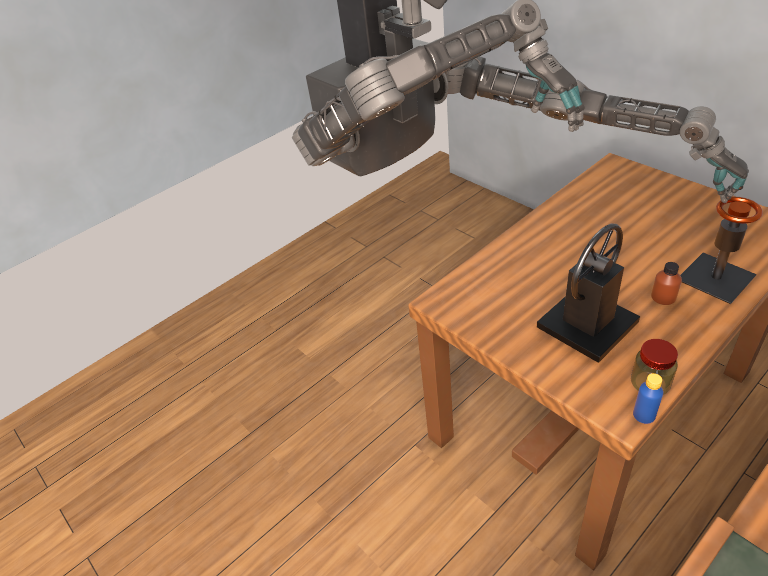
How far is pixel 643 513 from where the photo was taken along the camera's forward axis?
205.4 centimetres

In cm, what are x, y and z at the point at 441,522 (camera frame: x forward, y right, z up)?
(210.7, 19.6, -80.1)

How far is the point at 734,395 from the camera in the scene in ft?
7.714

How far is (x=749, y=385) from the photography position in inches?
93.58

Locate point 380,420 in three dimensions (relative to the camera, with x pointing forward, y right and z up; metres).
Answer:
(2.442, -0.014, -0.525)

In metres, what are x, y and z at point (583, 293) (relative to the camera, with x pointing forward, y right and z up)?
(1.606, 0.520, -0.014)

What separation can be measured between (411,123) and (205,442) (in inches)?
60.04

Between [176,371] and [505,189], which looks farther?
[505,189]

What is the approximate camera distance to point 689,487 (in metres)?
2.103

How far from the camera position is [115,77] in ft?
11.160

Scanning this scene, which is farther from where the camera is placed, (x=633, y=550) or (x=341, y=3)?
(x=633, y=550)

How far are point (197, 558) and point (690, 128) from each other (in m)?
2.011

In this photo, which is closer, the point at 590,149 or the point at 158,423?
the point at 158,423

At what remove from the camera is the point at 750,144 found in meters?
2.316

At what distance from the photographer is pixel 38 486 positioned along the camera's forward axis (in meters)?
2.388

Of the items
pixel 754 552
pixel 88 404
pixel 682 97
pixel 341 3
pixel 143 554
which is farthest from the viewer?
pixel 88 404

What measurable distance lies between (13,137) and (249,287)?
1.457m

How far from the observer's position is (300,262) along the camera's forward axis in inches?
127.12

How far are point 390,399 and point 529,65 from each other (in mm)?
1536

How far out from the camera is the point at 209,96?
3837 mm

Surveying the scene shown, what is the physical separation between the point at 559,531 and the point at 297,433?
103.1 cm

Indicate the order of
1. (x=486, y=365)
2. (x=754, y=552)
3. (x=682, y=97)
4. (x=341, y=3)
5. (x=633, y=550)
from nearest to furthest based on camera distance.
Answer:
1. (x=754, y=552)
2. (x=341, y=3)
3. (x=486, y=365)
4. (x=633, y=550)
5. (x=682, y=97)

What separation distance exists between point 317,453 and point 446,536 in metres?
0.584
